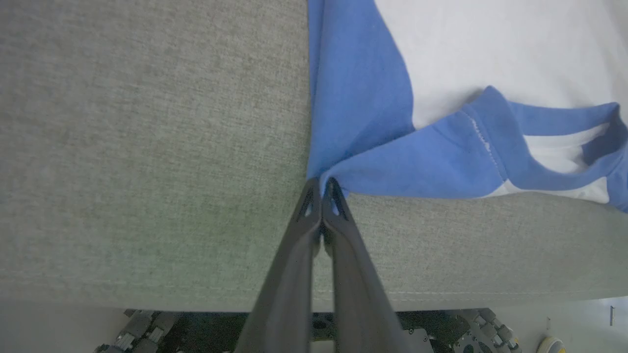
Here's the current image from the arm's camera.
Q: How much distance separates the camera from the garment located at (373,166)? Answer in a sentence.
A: The garment located at (373,166) sits 4.7 in from the camera.
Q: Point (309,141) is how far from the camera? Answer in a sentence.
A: Looking through the camera, point (309,141) is about 4.6 in away.
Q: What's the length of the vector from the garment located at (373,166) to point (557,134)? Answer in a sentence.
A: The 3D distance between the garment located at (373,166) and point (557,134) comes to 6.3 in.
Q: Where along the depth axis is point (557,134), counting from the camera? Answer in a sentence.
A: From where the picture was taken, point (557,134) is about 6.6 in away.
